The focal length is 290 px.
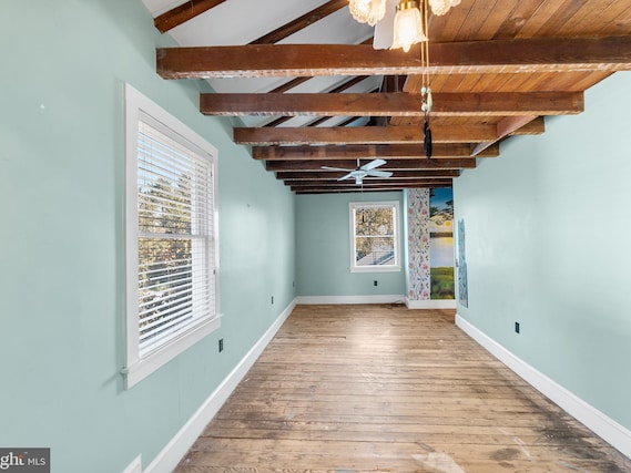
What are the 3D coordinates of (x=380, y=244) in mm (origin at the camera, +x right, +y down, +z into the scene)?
(1549, 179, 6701)

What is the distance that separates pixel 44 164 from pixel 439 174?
4.81m

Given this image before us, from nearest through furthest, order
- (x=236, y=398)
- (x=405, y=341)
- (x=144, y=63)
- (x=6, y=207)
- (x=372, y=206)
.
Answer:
(x=6, y=207)
(x=144, y=63)
(x=236, y=398)
(x=405, y=341)
(x=372, y=206)

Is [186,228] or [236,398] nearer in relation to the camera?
[186,228]

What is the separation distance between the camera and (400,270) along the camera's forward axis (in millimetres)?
6594

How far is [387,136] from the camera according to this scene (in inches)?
116

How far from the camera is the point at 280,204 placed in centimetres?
516

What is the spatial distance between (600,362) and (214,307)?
3.03 meters

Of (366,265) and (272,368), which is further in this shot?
(366,265)

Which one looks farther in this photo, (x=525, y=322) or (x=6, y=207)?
(x=525, y=322)

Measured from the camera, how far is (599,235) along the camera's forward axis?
2.06m

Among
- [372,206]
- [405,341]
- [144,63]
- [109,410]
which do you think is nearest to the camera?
[109,410]

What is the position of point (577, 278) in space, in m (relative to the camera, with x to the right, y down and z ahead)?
(2.16, 0.35, 2.28)

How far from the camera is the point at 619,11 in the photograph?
1.42 meters

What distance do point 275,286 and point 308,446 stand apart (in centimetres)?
289

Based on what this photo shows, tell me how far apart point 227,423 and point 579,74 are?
3.71 meters

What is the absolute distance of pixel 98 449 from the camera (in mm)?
1332

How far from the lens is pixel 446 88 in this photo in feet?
7.31

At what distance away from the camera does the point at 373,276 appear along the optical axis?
21.8 ft

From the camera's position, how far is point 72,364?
121cm

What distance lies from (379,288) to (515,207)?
3907 millimetres

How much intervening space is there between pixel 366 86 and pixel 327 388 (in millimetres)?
3705

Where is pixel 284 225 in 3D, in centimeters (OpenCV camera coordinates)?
(-58, -22, 558)
